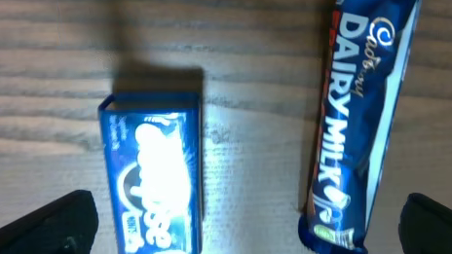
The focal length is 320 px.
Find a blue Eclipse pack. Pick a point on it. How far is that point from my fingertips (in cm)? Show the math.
Where the fingertips would meet: pixel (242, 208), depth ≈ 9.5 cm
Blue Eclipse pack: pixel (149, 120), depth ≈ 12.2 cm
Forward = object depth - fingertip depth = 12.2 - 9.5 = 2.7 cm
Right of the fingertips ≈ -3.6 cm
Down from the fingertips ≈ -2.5 cm
Distance = sqrt(forward^2 + right^2 + down^2) = sqrt(2.7^2 + (-3.6)^2 + (-2.5)^2) = 5.1 cm
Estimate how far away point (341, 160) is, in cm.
13.2
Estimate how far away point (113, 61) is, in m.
0.136
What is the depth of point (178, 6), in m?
0.130
